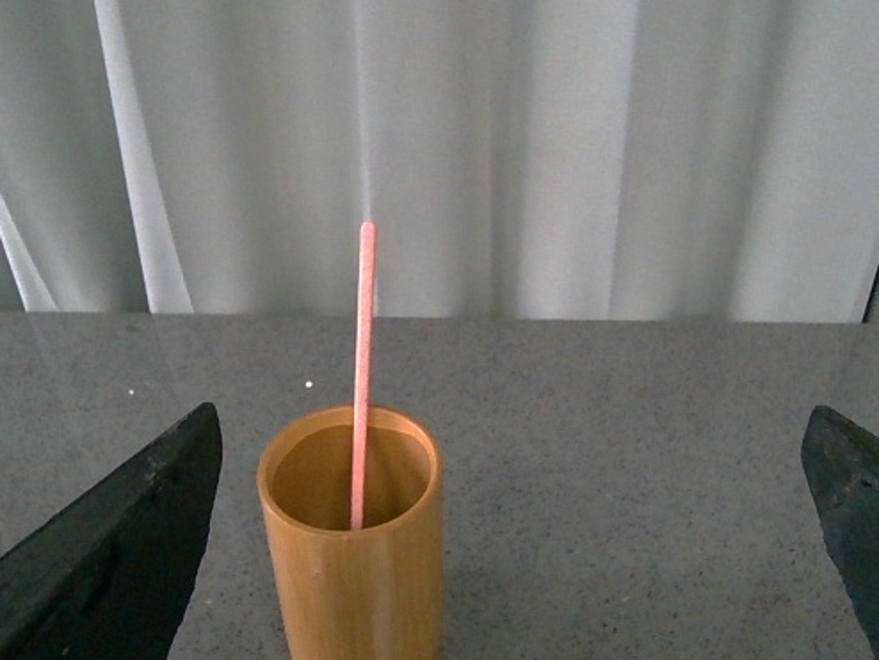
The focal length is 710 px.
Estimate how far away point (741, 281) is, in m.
0.63
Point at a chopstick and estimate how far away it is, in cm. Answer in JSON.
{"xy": [362, 362], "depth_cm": 33.7}
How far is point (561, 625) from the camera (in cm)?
38.2
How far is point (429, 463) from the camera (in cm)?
31.9
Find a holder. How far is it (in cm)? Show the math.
Position in the image: (349, 559)
Endpoints: (270, 546), (442, 543)
Size in the image = sqrt((442 - 270)^2 + (546 - 543)^2) = 172 px
Actual size: about 7.5 cm
Depth = focal length * actual size / size in the image = 710 * 7.5 / 172 = 31.0 cm
